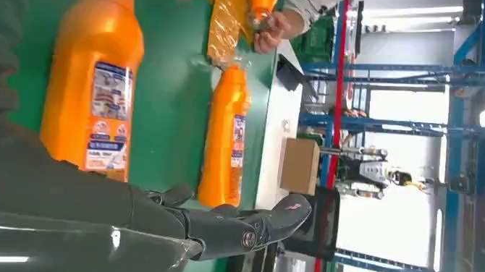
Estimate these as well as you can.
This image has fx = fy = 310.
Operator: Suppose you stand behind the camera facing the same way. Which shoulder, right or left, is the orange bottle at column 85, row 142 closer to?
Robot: Left
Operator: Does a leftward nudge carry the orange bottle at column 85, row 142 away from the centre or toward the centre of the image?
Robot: Away from the centre
